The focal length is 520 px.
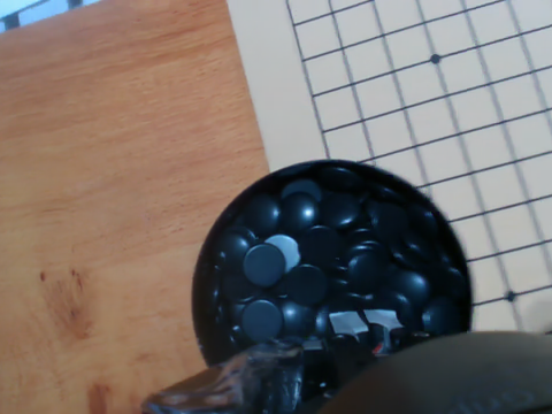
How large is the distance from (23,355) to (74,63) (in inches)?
7.06

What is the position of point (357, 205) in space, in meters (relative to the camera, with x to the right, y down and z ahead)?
(0.040, -0.001, 0.254)

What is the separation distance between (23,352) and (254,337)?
5.87 inches

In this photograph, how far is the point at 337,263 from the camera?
250 mm

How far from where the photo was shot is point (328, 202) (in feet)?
0.84

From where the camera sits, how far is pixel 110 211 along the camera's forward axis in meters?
0.31

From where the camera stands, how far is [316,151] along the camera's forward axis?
29.7 cm

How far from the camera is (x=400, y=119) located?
0.29 meters

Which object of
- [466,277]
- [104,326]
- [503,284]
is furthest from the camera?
[104,326]

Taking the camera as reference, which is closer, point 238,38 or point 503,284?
point 503,284

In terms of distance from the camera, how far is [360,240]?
0.822 ft

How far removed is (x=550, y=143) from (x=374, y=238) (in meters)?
0.12

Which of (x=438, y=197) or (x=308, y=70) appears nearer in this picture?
(x=438, y=197)

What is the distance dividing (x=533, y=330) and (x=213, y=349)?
0.16 meters

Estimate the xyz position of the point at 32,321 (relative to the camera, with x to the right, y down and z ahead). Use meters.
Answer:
(-0.143, 0.067, 0.306)

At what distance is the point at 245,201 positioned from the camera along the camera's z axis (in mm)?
257

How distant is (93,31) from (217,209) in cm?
14.0

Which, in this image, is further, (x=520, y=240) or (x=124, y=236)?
(x=124, y=236)

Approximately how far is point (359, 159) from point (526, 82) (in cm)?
9.9

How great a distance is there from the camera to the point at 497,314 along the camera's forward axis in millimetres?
273

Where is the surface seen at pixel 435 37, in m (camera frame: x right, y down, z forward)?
(0.090, -0.096, 0.297)

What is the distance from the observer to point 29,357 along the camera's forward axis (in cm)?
30.4

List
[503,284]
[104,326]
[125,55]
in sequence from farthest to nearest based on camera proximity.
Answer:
1. [125,55]
2. [104,326]
3. [503,284]
